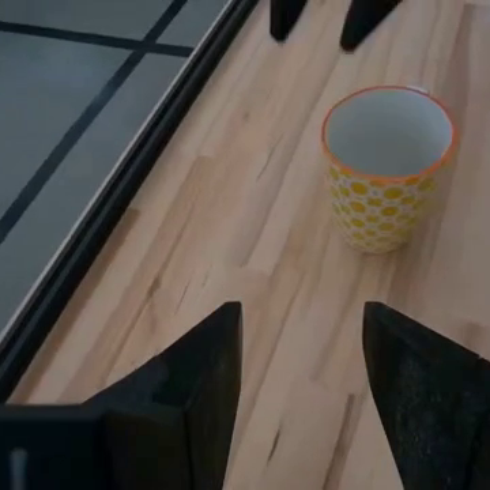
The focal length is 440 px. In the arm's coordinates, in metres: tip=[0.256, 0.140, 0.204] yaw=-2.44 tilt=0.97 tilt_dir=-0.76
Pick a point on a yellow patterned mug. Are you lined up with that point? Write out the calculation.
Yellow patterned mug: pixel (389, 138)
Where the gripper would land, going straight down: (337, 467)
Offset right in the image ≈ 0.058 m
Offset up in the image ≈ 0.205 m
Image right, in the arm's axes = (cos(yaw), sin(yaw)) = (cos(-2.44), sin(-2.44)) = (-0.764, -0.645)
Image up, in the arm's axes = (-sin(yaw), cos(yaw)) = (0.645, -0.764)
Move = offset right * image right + offset up * image up = 0.058 * (-0.764, -0.645) + 0.205 * (0.645, -0.764) = (0.088, -0.194) m
Target = tip + move = (0.256, 0.140) + (0.088, -0.194) = (0.344, -0.054) m
Distance to move = sqrt(0.088^2 + (-0.194)^2) = 0.213 m
Lined up (within 0.02 m)? 0.213 >= 0.02, so no
